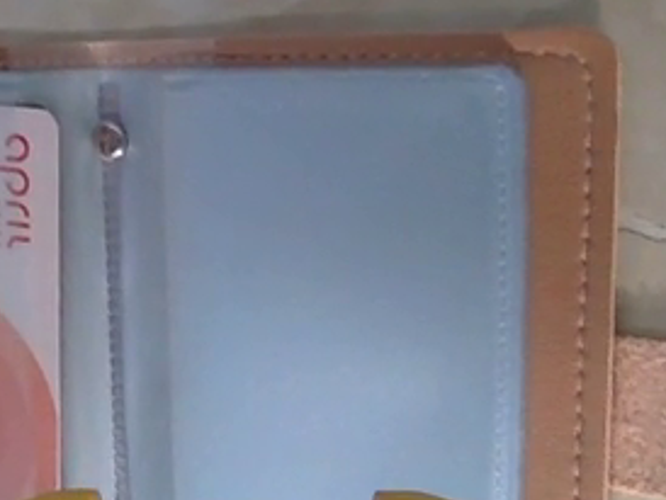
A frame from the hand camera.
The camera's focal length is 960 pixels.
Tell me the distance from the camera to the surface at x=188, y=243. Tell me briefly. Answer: Close to 14.7 centimetres.
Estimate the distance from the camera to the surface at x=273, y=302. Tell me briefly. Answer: Looks like 14.3 centimetres.
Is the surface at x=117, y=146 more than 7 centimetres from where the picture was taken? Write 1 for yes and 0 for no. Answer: 1
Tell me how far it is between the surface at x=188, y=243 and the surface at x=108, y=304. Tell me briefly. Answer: The distance is about 1.9 centimetres.
